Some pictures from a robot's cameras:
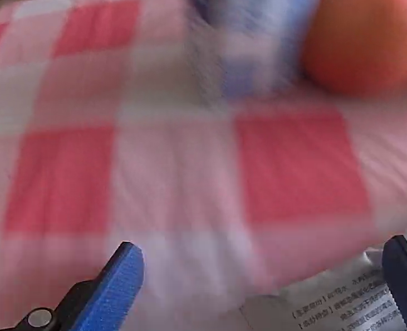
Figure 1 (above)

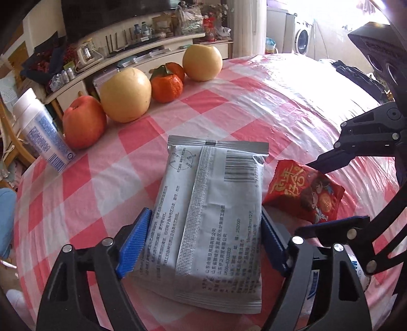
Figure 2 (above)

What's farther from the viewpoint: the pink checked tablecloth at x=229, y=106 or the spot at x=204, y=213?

pink checked tablecloth at x=229, y=106

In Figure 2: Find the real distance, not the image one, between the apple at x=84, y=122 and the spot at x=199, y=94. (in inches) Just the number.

7.3

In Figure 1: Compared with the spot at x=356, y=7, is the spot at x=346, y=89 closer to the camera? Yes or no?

No

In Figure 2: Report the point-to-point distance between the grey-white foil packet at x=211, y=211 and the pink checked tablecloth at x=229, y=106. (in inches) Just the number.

6.6

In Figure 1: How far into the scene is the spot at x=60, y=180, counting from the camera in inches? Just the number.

5.9

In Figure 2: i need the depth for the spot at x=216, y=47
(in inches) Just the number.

48.4

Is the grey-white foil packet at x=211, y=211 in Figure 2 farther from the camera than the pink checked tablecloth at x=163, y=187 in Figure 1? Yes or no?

No

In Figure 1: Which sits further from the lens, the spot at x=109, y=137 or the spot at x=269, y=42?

spot at x=109, y=137

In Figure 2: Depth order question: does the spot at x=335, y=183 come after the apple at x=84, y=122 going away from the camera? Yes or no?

No

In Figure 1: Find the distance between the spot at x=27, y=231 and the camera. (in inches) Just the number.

5.4

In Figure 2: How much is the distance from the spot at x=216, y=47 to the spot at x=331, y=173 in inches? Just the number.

64.4

